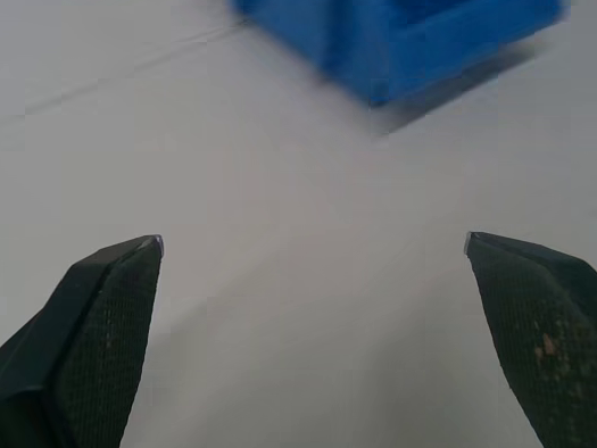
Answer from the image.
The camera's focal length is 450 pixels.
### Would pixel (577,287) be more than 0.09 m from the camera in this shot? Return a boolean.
False

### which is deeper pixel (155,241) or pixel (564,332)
Pixel (155,241).

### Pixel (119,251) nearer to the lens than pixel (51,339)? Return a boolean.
False

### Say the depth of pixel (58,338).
Approximately 0.061 m.

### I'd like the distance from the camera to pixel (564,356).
Approximately 0.071 m.

